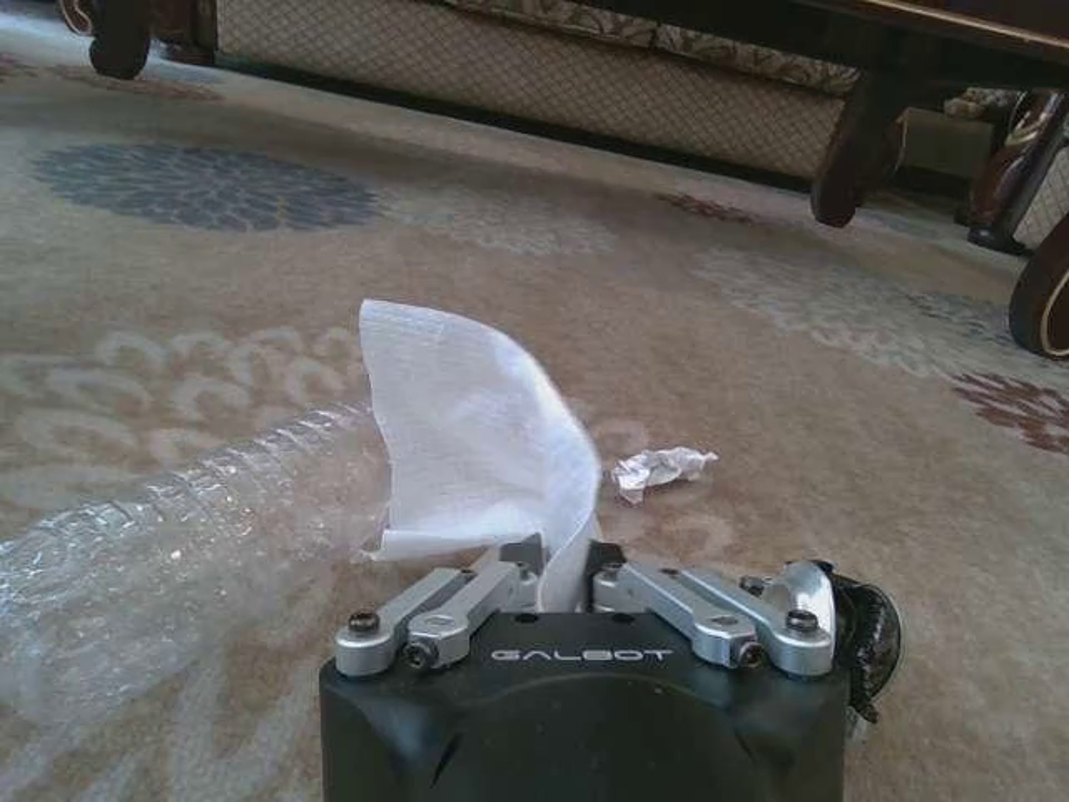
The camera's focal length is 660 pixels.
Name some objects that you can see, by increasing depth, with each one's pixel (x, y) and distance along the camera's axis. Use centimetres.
clear plastic bottle: [101, 604]; 23.8 cm
crumpled white paper: [648, 468]; 36.8 cm
beige patterned sofa: [555, 62]; 165.8 cm

